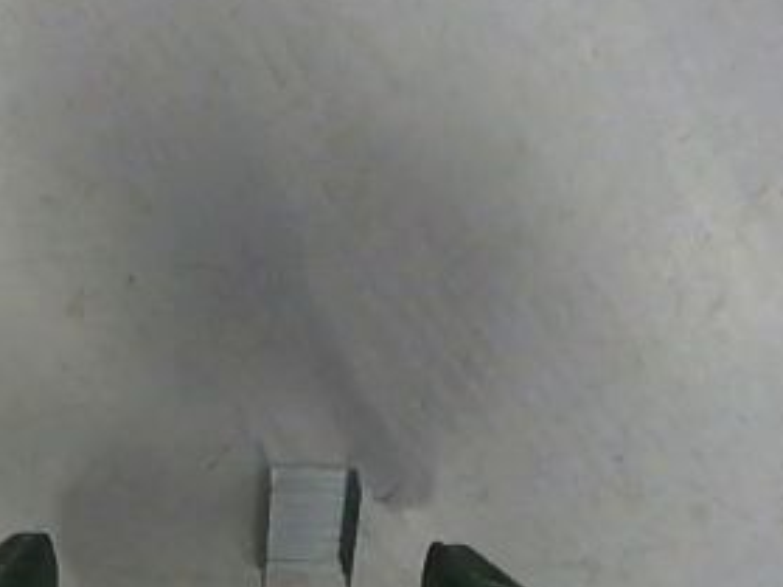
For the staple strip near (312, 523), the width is 14 mm.
